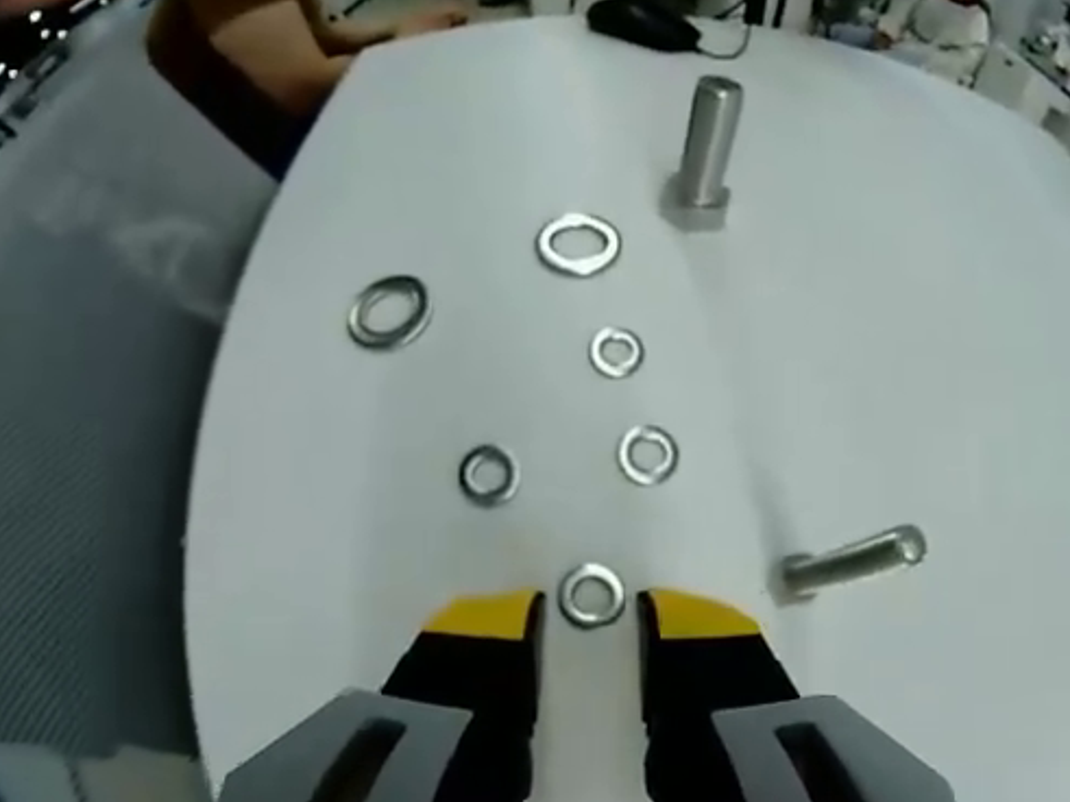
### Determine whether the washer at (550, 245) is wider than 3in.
no

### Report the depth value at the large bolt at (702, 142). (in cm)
Its depth is about 15.9cm.

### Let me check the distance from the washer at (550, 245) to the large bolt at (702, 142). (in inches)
Approximately 3.0in.

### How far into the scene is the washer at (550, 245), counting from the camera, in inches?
It's about 7.3in away.

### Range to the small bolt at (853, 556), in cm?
8.5cm.

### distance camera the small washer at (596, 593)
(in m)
I'd say 0.123m.

